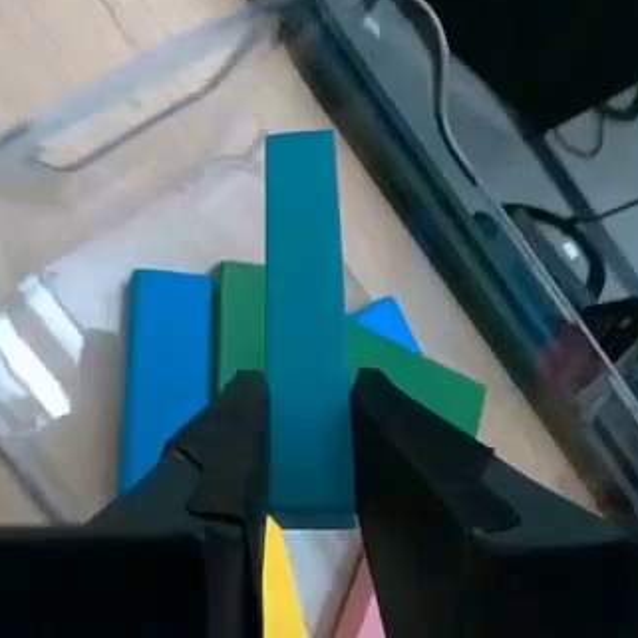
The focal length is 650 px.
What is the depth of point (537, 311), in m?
0.290
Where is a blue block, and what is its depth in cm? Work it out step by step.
Location: (169, 297)
Endpoints: (126, 379), (209, 384)
Size in pixels = √((209 - 126)² + (384 - 379)²) = 83 px
True size ≈ 2.9 cm
Depth = focal length × true size / size in pixels = 650 × 2.9 / 83 = 22.7 cm
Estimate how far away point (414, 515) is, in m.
0.073
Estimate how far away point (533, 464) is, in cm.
30.1
